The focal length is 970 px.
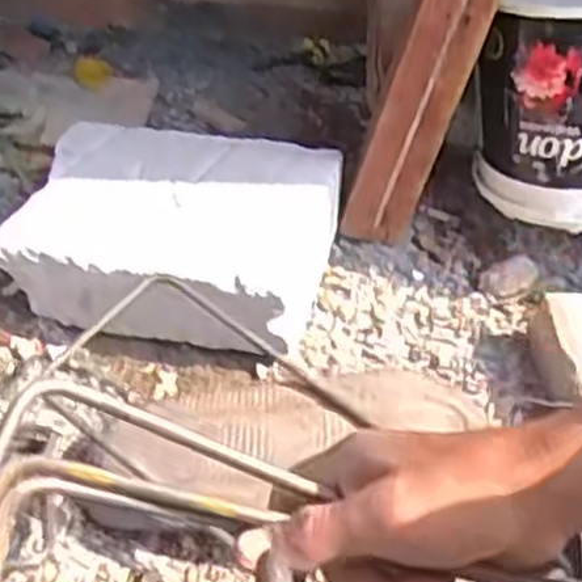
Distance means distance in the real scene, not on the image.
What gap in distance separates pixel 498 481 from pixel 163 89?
768 millimetres

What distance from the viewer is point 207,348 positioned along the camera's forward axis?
0.74 metres

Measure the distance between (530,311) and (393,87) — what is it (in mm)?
230

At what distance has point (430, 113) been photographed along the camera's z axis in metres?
0.76

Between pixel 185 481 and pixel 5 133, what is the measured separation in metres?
0.49

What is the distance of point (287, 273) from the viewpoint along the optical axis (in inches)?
31.36

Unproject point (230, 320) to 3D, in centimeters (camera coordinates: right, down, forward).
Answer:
(-4.3, 2.1, 68.7)

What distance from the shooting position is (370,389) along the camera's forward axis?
0.65 metres

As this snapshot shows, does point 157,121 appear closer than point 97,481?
No

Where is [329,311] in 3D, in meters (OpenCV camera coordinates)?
(0.032, 0.016, 0.793)

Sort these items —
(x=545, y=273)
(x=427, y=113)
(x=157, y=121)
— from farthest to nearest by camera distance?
(x=157, y=121), (x=545, y=273), (x=427, y=113)

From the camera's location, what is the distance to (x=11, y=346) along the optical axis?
0.75m

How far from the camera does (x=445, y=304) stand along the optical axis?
82.3 centimetres

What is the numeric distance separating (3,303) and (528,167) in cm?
44.0

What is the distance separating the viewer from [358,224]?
0.88m

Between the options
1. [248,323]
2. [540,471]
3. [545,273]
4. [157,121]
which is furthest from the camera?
[157,121]

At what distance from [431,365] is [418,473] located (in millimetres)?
409

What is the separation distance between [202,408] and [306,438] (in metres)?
0.07

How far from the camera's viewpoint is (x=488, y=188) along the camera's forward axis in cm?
83.1

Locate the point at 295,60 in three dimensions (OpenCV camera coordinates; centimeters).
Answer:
(0.5, -27.1, 112.6)

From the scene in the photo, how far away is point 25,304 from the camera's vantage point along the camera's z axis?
775mm

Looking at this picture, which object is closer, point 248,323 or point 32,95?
point 248,323

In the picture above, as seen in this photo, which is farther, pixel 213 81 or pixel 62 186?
pixel 213 81
